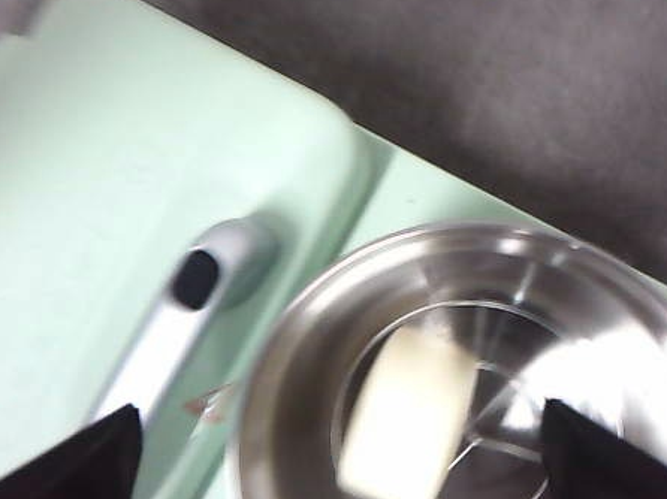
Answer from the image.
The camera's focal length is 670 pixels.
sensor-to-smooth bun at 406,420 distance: 21.1 cm
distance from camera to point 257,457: 20.4 cm
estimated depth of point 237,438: 19.7 cm
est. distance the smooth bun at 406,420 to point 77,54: 20.1 cm
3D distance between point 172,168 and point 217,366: 8.1 cm
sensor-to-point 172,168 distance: 26.9 cm
